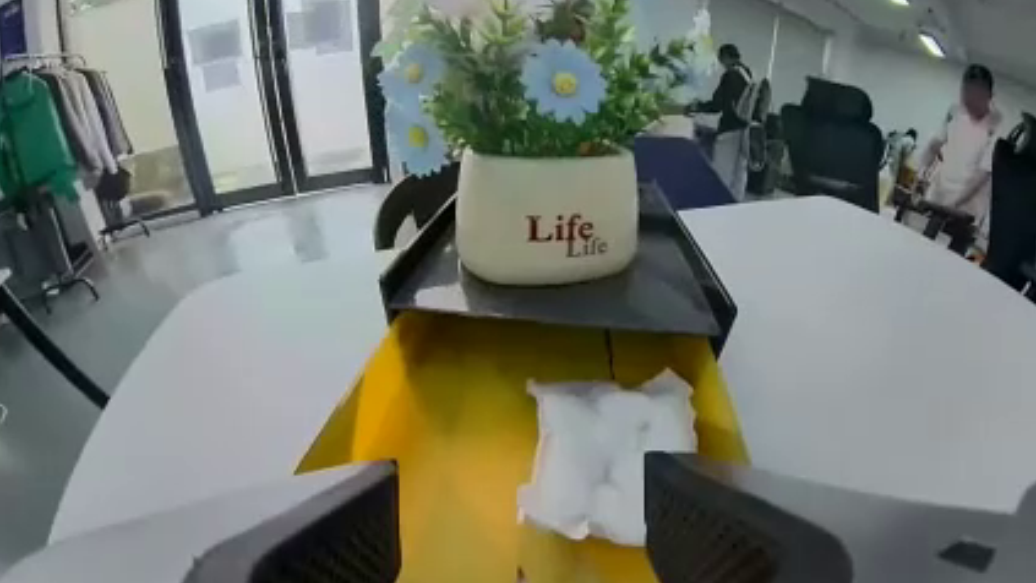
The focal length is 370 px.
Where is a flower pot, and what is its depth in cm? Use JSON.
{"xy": [542, 216], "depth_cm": 20.2}
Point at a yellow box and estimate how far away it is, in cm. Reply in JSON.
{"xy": [444, 498], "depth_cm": 17.0}
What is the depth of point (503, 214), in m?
0.20
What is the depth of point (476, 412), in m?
0.22
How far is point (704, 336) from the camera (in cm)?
18.9
